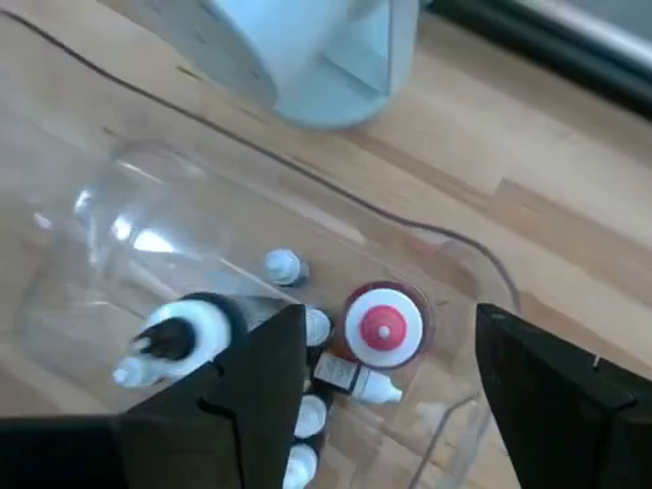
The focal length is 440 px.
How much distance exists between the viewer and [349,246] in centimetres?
25.5

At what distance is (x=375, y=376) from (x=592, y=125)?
0.189 metres

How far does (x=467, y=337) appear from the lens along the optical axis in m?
0.240

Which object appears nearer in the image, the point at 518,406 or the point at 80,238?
the point at 518,406

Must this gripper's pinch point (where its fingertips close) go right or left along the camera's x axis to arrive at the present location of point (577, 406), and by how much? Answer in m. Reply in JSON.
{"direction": "right", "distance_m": 0.019}

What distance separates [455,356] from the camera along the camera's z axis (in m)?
0.239

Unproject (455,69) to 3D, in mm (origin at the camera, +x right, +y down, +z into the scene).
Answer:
(78, -105, 260)

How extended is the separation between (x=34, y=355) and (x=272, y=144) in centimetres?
19.0

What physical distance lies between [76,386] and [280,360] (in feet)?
0.784

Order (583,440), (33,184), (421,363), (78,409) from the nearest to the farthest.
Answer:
(583,440)
(421,363)
(78,409)
(33,184)

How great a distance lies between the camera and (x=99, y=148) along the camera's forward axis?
0.285 meters

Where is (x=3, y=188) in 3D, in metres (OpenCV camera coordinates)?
(-0.203, -0.036, 0.290)

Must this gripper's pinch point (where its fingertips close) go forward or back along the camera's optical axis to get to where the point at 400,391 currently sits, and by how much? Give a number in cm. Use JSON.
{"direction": "forward", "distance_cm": 11.9}

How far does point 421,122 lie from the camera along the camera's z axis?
25.9cm

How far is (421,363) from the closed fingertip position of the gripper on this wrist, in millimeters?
146

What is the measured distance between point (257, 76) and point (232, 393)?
0.415 feet

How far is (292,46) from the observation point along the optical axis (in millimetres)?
153

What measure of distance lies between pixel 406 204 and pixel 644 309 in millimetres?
142

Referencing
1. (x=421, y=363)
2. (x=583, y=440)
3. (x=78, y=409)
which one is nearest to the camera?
(x=583, y=440)

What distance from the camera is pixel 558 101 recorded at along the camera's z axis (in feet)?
0.817

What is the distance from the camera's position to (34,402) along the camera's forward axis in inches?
10.55

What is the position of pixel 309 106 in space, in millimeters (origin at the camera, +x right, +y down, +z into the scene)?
(-10, -82, 263)

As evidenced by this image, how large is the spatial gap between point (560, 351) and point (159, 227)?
24.4cm

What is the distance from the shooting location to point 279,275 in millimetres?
229

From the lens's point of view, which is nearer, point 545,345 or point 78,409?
point 545,345

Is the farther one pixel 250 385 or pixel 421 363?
pixel 421 363

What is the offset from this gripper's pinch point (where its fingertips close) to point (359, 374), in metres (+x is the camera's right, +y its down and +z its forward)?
(0.000, 0.047, 0.116)
